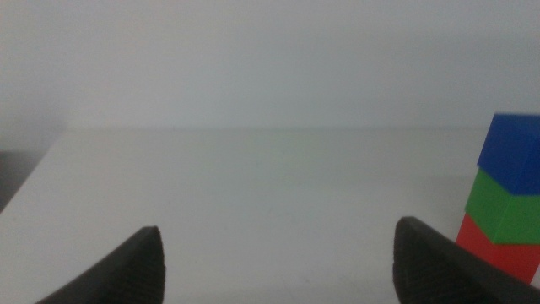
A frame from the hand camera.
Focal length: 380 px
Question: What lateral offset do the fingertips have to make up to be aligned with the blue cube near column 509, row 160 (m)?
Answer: Roughly 0.184m to the right for the blue cube near column 509, row 160.

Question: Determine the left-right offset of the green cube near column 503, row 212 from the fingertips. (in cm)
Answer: Maybe 18.3cm to the right.

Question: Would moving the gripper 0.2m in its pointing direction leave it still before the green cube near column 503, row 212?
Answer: nope

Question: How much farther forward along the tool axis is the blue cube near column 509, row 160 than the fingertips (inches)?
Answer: Roughly 7.0in.

